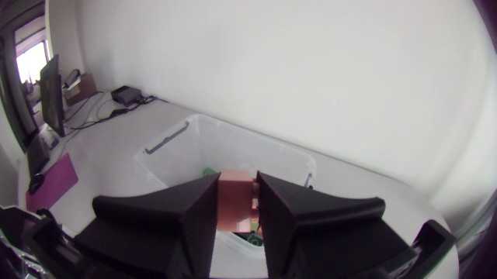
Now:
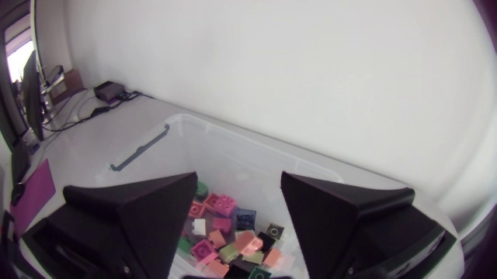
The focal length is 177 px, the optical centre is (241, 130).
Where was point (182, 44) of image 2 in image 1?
[195, 56]
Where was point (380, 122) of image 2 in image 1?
[363, 122]
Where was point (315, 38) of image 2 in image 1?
[304, 53]
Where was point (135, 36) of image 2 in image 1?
[152, 46]
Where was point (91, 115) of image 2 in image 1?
[110, 115]
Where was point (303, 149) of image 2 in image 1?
[297, 146]
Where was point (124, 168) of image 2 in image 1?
[154, 152]
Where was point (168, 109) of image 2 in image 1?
[183, 112]
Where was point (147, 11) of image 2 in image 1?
[163, 25]
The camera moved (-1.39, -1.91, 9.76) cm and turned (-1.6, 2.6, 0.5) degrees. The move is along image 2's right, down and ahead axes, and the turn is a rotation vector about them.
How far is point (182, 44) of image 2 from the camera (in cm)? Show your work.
In image 1: (195, 56)
Lens distortion: too large to triangulate
Estimated depth ≈ 50.2 cm
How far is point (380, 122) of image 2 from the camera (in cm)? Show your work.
In image 1: (363, 122)
Lens distortion: too large to triangulate
Estimated depth ≈ 34.5 cm
